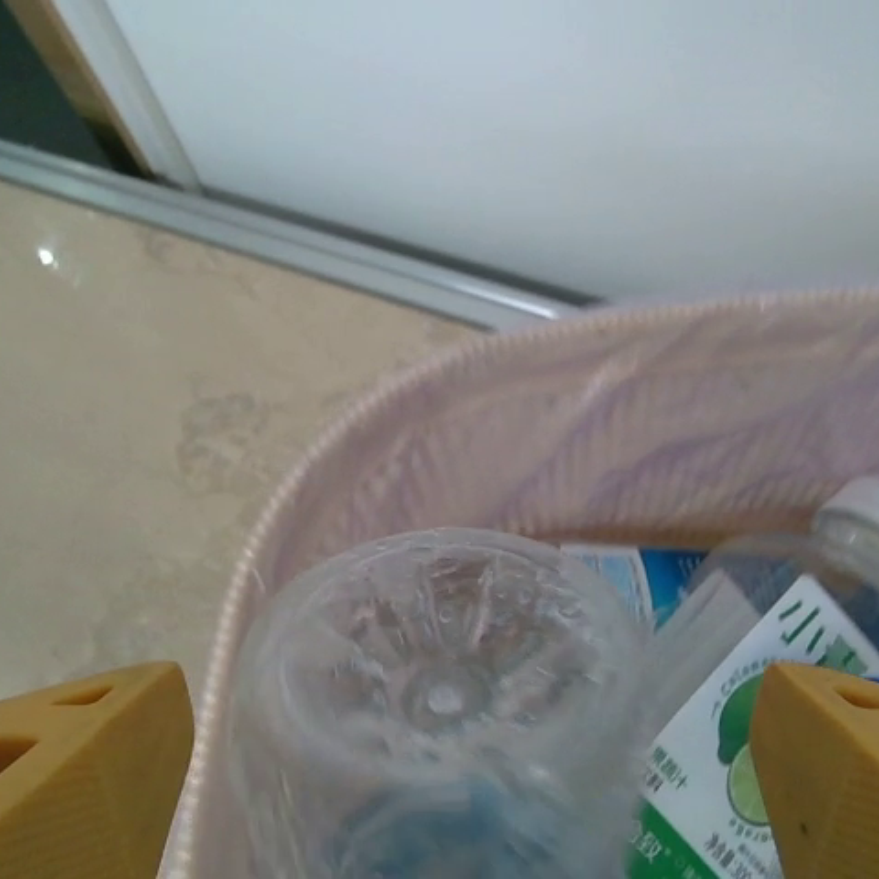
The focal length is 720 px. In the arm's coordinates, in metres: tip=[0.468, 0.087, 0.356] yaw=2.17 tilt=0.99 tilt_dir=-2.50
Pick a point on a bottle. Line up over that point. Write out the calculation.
Bottle: at (826, 596)
Where the gripper would land: (512, 813)
Error right in the picture ≈ 0.093 m
Error up in the picture ≈ 0.046 m
Picture right, in the arm's axes = (cos(yaw), sin(yaw)) = (cos(2.17), sin(2.17)) = (-0.564, 0.826)
Picture up, in the arm's axes = (-sin(yaw), cos(yaw)) = (-0.826, -0.564)
Move = error right × picture right + error up × picture up = 0.093 × (-0.564, 0.826) + 0.046 × (-0.826, -0.564) = (-0.090, 0.051) m
New position = tip + move = (0.468, 0.087) + (-0.090, 0.051) = (0.378, 0.138) m
Distance to move = √((-0.090)² + 0.051²) = 0.103 m
Lined up before the move (within 0.02 m)? 0.103 ≥ 0.02, so no
